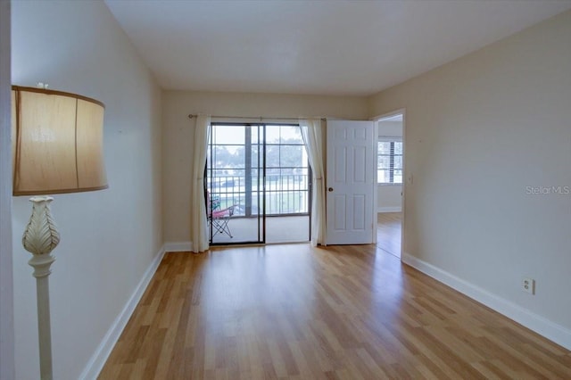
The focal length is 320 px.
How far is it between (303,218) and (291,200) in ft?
2.55

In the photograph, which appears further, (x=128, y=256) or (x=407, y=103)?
(x=407, y=103)

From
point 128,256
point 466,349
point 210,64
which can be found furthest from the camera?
point 210,64

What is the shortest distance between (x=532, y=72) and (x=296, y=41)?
2.04 meters

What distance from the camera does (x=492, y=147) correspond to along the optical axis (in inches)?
120

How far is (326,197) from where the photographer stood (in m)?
5.29

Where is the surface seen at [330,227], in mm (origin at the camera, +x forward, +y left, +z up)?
(5344, -759, -639)

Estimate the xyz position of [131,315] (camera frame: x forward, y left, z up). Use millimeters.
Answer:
(2814, 1366, -1112)

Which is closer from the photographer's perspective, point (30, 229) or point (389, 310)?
point (30, 229)

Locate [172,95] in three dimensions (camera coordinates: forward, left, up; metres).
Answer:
(4.93, 1.75, 1.48)

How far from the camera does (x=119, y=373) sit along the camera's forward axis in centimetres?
203

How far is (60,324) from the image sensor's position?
5.12ft

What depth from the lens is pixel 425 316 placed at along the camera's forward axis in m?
2.84

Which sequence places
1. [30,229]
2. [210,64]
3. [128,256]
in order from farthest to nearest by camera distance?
[210,64]
[128,256]
[30,229]

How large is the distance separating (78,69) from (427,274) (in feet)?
13.2

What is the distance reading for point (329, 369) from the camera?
6.84 feet

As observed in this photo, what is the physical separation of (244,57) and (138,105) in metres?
1.22

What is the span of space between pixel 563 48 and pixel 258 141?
388 centimetres

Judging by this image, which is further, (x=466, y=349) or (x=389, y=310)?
(x=389, y=310)

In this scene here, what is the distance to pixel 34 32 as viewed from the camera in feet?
4.39

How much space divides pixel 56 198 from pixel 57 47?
28.9 inches

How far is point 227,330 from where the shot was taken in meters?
2.58

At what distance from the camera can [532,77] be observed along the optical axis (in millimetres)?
2652
